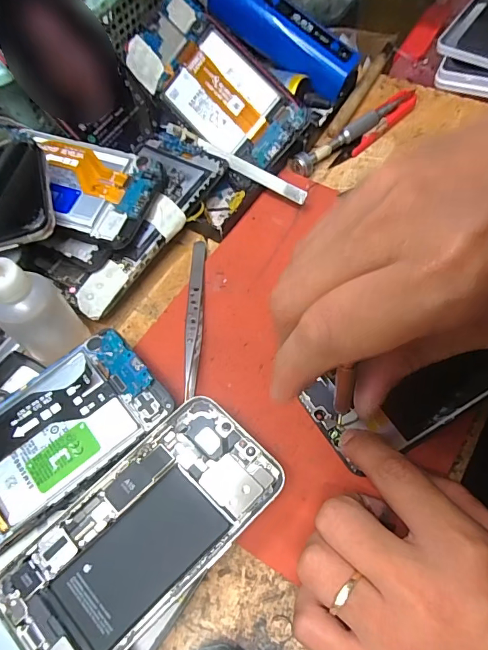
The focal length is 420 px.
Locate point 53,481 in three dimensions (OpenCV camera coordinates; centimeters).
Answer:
(-9.9, 8.3, 20.8)

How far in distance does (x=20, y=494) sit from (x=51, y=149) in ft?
0.761

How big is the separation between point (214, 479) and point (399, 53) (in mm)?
475

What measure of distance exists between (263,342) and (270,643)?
0.559 ft

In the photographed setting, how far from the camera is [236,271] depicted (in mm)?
304

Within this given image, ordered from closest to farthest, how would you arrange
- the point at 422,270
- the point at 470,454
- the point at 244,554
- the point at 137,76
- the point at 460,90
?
the point at 422,270 → the point at 244,554 → the point at 470,454 → the point at 137,76 → the point at 460,90

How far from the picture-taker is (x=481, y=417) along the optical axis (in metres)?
0.239

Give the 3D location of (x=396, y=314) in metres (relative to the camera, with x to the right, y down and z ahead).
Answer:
(0.046, -0.002, 0.128)

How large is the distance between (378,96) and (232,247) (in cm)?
20.8

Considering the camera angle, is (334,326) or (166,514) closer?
(334,326)

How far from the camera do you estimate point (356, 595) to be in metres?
0.153

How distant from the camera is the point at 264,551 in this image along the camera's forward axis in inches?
8.01

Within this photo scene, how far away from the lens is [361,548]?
159 millimetres

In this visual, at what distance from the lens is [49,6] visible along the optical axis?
32.0cm

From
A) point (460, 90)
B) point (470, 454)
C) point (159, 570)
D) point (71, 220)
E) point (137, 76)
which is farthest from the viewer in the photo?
point (460, 90)

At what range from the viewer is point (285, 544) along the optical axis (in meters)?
0.203

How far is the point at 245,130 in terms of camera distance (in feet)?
1.118

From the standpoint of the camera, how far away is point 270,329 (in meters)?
0.278

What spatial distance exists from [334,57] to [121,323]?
26.8 centimetres

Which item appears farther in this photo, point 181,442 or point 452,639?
point 181,442

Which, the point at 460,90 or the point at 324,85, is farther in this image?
the point at 460,90

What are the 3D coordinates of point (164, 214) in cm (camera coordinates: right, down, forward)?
(-5.4, -7.1, 30.5)

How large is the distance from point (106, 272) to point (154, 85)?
0.172 meters
